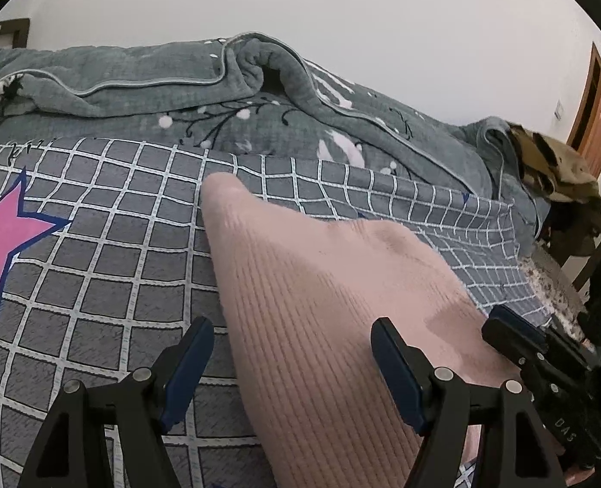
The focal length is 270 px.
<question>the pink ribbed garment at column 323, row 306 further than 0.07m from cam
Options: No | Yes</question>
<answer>Yes</answer>
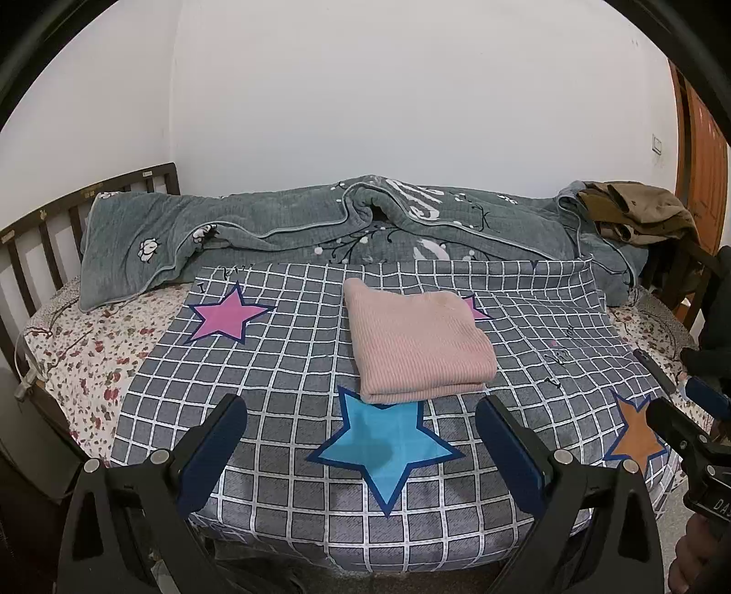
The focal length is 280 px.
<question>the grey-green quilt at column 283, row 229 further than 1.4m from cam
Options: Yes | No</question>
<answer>No</answer>
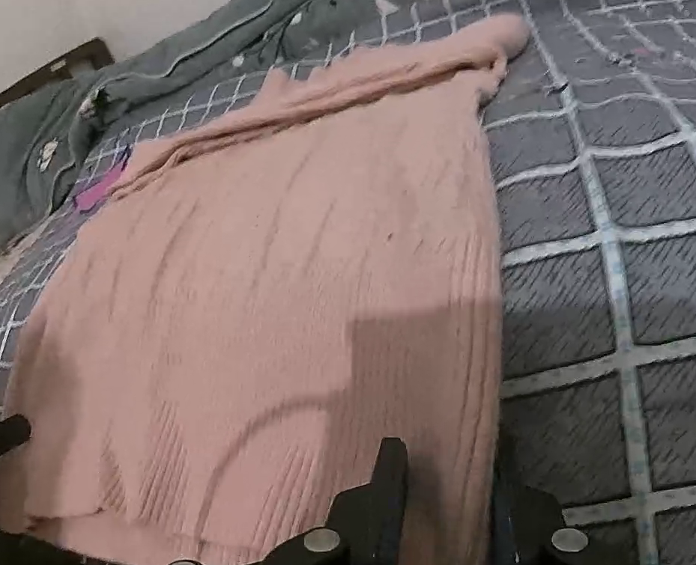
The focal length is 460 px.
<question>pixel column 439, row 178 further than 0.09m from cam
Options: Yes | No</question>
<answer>Yes</answer>
